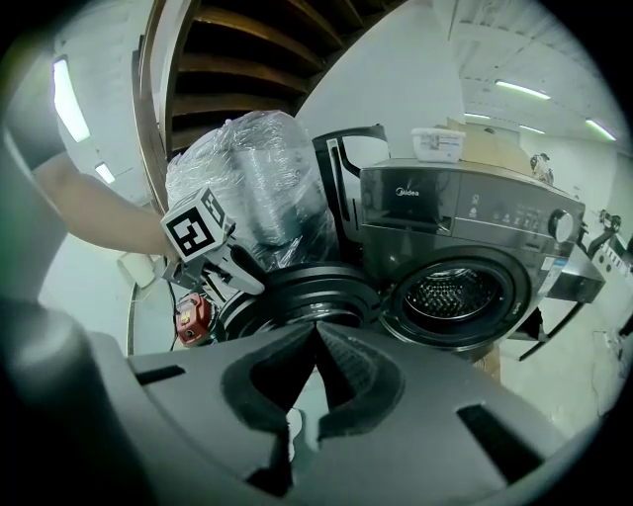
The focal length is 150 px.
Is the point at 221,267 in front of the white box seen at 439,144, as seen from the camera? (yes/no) yes
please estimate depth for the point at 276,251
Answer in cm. 48.5
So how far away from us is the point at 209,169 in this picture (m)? 0.329
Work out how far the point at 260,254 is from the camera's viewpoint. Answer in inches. 18.9
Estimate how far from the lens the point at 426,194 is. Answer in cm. 24.3
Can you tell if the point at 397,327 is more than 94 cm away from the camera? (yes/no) no
